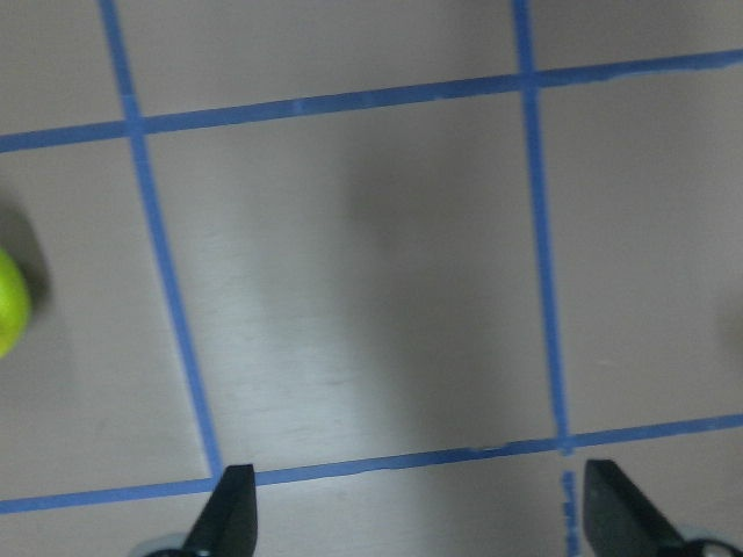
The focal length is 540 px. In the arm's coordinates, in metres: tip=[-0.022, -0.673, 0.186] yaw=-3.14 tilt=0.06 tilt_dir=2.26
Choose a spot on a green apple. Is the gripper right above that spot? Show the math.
Green apple: pixel (14, 293)
Going straight down, the gripper lands at: (385, 322)
Error right in the picture ≈ -0.213 m
Error up in the picture ≈ 0.031 m
Picture right, in the arm's axes = (cos(yaw), sin(yaw)) = (cos(-3.14), sin(-3.14)) = (-1.000, -0.002)
Picture up, in the arm's axes = (-sin(yaw), cos(yaw)) = (0.002, -1.000)
Move = error right × picture right + error up × picture up = -0.213 × (-1.000, -0.002) + 0.031 × (0.002, -1.000) = (0.213, -0.031) m
Target = tip + move = (-0.022, -0.673) + (0.213, -0.031) = (0.191, -0.704) m
Length of the move = √(0.213² + (-0.031)²) = 0.215 m
Lined up (within 0.02 m)? 0.215 ≥ 0.02, so no
